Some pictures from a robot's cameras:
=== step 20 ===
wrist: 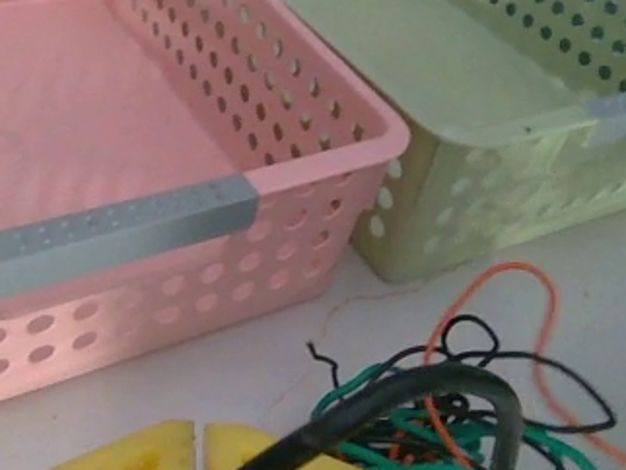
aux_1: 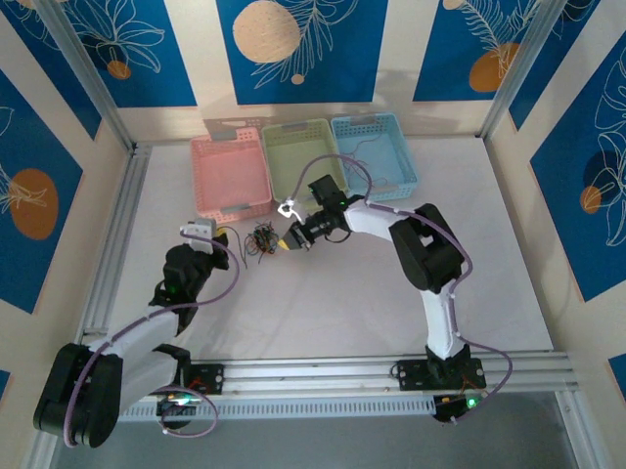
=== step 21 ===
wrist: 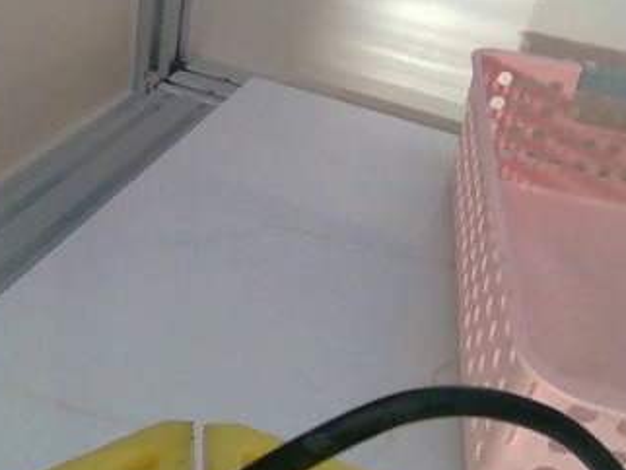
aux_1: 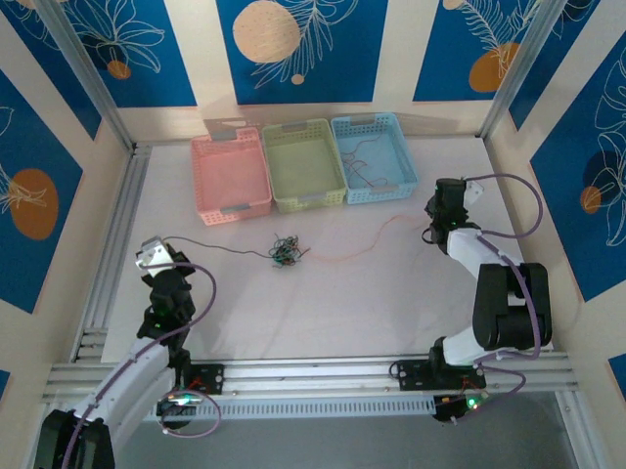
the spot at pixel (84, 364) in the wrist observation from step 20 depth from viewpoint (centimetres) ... 25.1
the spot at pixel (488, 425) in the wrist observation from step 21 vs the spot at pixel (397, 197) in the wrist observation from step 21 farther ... spot at pixel (397, 197) in the wrist observation from step 21
